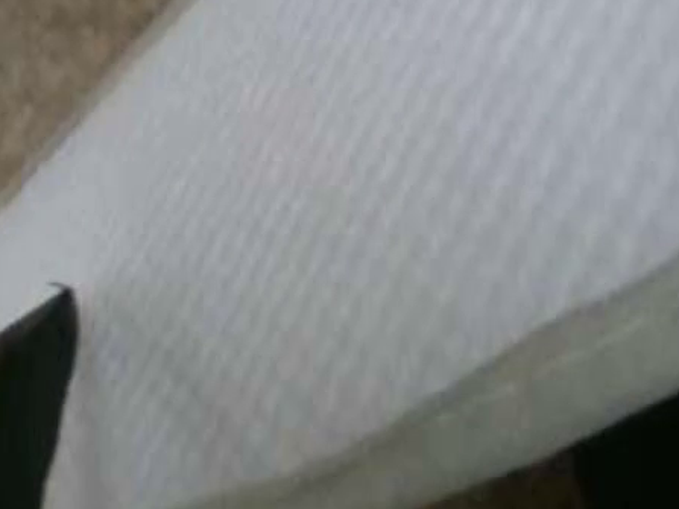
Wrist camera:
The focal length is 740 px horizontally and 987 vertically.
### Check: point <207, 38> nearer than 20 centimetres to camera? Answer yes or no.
Yes.

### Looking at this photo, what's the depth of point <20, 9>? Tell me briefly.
I'd estimate 21.2 centimetres.

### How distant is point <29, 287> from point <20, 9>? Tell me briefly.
9.2 centimetres or so.

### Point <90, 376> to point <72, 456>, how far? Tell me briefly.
approx 1.2 centimetres

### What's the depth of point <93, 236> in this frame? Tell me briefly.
About 14.2 centimetres.

